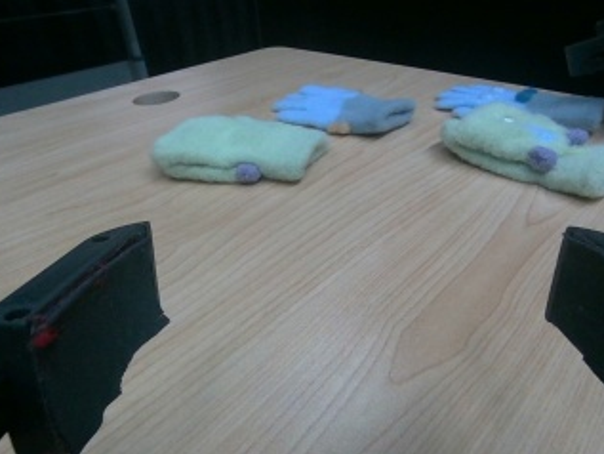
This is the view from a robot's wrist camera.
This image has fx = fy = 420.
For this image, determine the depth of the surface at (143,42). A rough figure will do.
168 centimetres.
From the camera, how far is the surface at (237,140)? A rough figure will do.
Roughly 29 centimetres.
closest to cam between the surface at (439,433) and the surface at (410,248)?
The closer one is the surface at (439,433).
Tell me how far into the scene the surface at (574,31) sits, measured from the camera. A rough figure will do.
45 centimetres.
